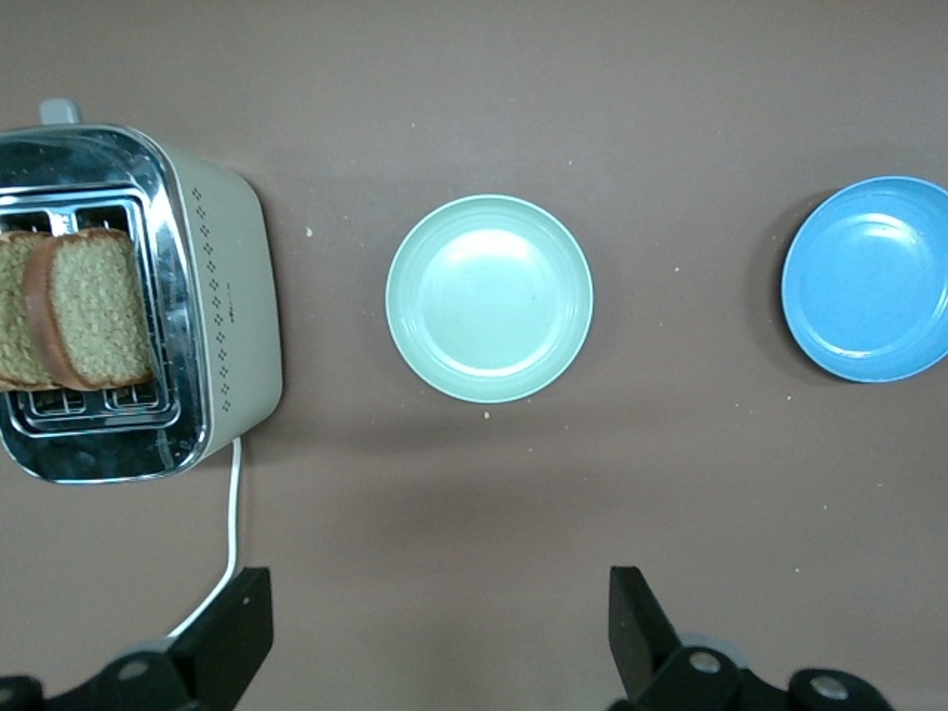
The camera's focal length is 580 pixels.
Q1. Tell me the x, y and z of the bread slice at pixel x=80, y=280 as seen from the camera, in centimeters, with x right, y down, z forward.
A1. (-25.6, -5.2, 36.5)

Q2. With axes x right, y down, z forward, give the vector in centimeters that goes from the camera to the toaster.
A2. (-26.9, -12.3, 37.9)

